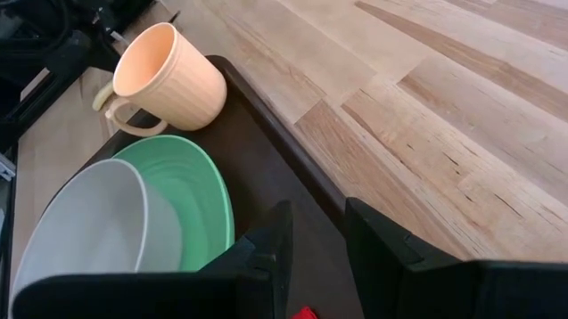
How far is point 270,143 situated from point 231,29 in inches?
8.23

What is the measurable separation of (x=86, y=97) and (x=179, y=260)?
1.416 feet

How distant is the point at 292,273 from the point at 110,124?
390mm

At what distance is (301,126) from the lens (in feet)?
0.92

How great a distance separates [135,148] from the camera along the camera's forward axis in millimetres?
326

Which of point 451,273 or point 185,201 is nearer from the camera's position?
point 451,273

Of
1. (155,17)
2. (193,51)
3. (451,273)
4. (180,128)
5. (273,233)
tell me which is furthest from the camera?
(155,17)

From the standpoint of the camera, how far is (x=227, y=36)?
40.1cm

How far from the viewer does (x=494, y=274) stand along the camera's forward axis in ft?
0.12

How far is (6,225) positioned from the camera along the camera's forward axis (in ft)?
1.58

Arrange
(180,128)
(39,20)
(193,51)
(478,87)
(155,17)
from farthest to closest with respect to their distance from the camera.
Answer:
(155,17)
(39,20)
(180,128)
(193,51)
(478,87)

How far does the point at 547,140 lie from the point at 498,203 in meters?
0.05

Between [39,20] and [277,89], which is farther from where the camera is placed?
[39,20]

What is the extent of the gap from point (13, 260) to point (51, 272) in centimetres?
22.5

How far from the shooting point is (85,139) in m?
0.48

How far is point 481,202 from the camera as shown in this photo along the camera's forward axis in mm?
186

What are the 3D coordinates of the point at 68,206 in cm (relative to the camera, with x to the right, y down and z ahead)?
(-21.8, 4.7, 29.4)

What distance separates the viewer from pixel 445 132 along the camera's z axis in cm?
21.4

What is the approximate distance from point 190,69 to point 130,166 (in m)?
0.11

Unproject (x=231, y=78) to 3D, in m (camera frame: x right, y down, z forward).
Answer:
(-0.059, -0.090, 0.326)

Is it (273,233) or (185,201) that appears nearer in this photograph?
(273,233)

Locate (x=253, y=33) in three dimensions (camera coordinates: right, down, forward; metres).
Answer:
(-0.039, -0.163, 0.375)

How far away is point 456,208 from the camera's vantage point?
0.628ft
